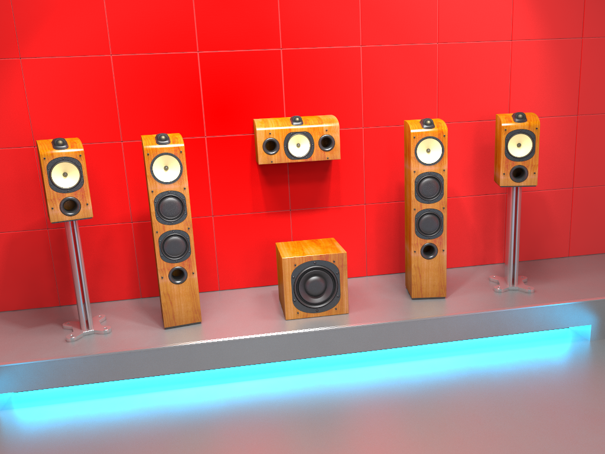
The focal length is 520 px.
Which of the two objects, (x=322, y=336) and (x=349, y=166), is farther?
(x=349, y=166)

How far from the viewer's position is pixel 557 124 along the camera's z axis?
3.56 metres

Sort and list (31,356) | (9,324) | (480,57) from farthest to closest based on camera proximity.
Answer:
1. (480,57)
2. (9,324)
3. (31,356)

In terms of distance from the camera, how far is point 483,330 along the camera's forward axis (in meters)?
2.90

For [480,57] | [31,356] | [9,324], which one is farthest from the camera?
[480,57]

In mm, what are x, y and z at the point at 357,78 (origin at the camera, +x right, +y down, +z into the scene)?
(343, -930, 3293)

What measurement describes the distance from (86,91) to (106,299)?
4.22 feet

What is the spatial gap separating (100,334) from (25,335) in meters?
0.43

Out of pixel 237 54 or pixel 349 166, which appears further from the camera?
pixel 349 166

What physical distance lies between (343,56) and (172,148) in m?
1.26

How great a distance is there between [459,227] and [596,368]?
1233mm

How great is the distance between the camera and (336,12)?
10.5 ft

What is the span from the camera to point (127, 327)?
2.92 meters

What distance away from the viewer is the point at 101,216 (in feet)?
10.6

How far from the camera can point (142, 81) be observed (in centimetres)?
311

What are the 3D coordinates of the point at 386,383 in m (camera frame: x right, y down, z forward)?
(0.43, 0.80, 2.67)

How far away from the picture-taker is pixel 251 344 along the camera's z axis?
2715 millimetres

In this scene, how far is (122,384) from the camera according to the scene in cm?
280

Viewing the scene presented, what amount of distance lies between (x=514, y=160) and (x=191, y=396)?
7.17 feet

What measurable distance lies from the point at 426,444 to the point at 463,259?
1743 millimetres

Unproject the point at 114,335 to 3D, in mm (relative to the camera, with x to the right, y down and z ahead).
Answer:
(-1014, 584, 2822)

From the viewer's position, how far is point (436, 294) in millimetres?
3097
